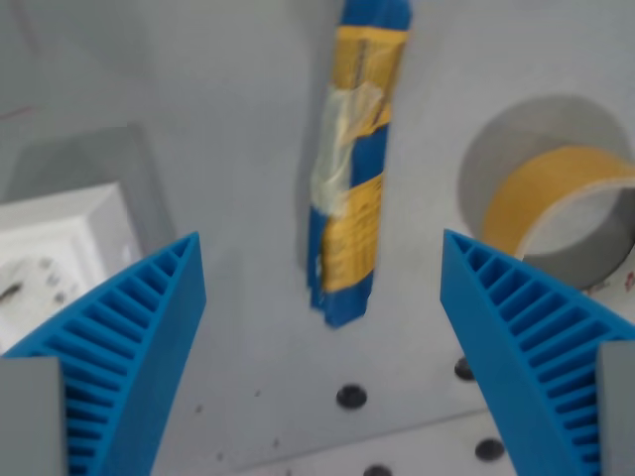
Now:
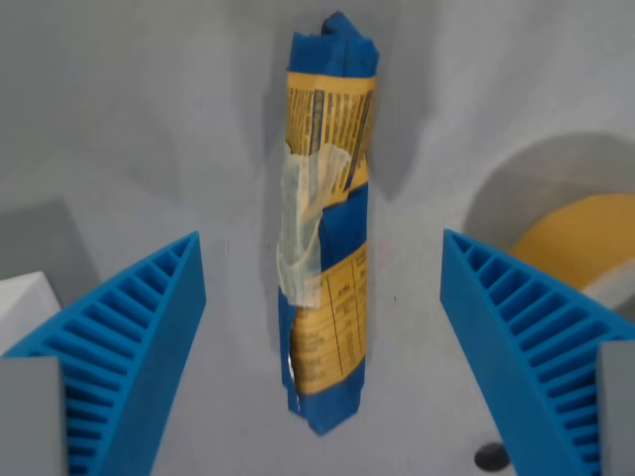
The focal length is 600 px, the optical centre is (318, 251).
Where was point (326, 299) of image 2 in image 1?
[350, 213]
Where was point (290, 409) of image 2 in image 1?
[311, 303]
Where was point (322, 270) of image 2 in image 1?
[350, 187]
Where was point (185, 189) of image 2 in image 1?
[237, 118]
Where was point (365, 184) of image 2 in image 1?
[387, 124]
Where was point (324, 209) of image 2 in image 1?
[357, 138]
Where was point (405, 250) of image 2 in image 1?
[412, 183]
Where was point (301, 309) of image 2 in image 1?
[330, 220]
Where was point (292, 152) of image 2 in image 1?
[337, 88]
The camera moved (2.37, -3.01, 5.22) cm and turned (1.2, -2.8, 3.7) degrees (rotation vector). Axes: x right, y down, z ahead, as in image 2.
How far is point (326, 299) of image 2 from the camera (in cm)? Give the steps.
In image 1: (350, 213)
Lens distortion: small
Without the rotation = (350, 213) rotated by (-1.2, 2.8, -3.7) degrees = (377, 223)
Parallax in y = 223 - 299 = -76 px
Pixels from centre = 223 - 251 = -28 px
Depth = (focal length × move down - pixels from centre × move ahead) / parallax = (600 × (-3.01) - (-28) × 5.22) / (-76) = (-1806 - (-146.16)) / (-76) = -1659.84 / (-76) = 21.8 cm
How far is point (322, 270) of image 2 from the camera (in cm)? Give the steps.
In image 1: (350, 187)
Lens distortion: small
Without the rotation = (350, 187) rotated by (-1.2, 2.8, -3.7) degrees = (376, 197)
Parallax in y = 197 - 270 = -73 px
Pixels from centre = 197 - 251 = -54 px
Depth = (focal length × move down - pixels from centre × move ahead) / parallax = (600 × (-3.01) - (-54) × 5.22) / (-73) = (-1806 - (-281.88)) / (-73) = -1524.12 / (-73) = 20.9 cm
